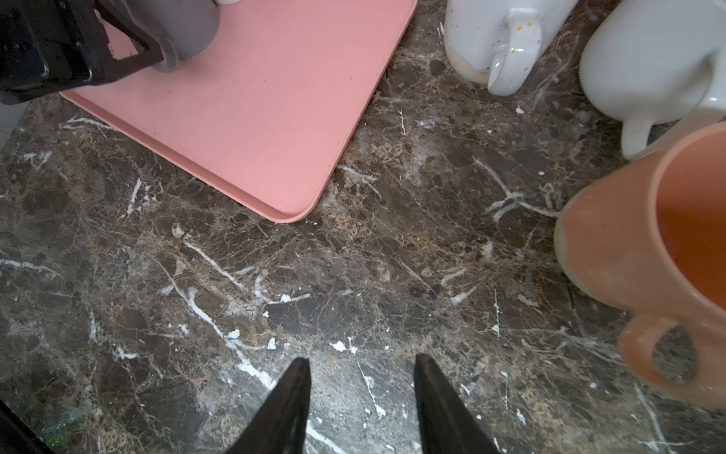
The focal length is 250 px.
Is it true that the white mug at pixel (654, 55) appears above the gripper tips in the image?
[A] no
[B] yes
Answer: B
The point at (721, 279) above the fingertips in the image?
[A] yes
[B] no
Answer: A
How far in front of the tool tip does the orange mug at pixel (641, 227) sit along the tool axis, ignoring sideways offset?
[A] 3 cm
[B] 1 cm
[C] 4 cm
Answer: C
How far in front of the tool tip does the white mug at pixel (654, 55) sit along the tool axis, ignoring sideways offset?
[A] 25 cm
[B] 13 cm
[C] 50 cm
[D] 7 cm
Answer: B
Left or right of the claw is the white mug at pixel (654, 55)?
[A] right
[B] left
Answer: A
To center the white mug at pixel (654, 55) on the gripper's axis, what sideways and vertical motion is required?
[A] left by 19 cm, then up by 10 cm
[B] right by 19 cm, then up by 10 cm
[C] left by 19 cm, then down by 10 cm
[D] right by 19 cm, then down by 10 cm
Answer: B
